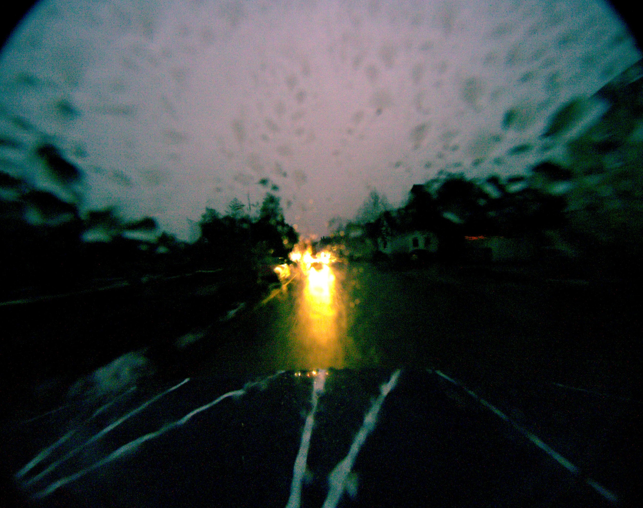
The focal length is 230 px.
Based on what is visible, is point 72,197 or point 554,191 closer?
point 72,197

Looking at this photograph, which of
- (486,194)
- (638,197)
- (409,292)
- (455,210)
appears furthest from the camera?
(486,194)

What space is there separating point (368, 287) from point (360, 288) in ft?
1.58

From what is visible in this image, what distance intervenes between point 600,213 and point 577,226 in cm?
282

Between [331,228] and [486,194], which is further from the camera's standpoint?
[331,228]

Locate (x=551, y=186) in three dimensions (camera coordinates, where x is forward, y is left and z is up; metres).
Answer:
(19.96, -20.23, 6.19)

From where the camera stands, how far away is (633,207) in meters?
10.9

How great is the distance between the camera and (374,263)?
32.2m

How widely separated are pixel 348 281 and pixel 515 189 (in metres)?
19.7

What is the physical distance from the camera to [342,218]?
65221mm

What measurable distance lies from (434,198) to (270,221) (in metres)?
29.5

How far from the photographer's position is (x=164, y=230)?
4915 cm

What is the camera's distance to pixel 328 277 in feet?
54.0

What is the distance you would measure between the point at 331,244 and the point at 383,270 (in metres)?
46.4

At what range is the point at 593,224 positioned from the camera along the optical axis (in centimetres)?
1253

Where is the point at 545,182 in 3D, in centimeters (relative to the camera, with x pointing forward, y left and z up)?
(2107, -2079, 689)

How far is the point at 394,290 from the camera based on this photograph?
1010cm

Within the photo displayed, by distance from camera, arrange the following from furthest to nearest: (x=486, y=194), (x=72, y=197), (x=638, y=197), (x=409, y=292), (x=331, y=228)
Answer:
(x=331, y=228), (x=486, y=194), (x=638, y=197), (x=409, y=292), (x=72, y=197)

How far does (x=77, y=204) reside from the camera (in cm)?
672

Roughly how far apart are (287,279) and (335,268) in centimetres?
1043

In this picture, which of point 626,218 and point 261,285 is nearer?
point 261,285

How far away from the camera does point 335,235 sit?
77.1m

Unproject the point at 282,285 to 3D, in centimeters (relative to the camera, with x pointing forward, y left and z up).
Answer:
(1246, 222, -161)
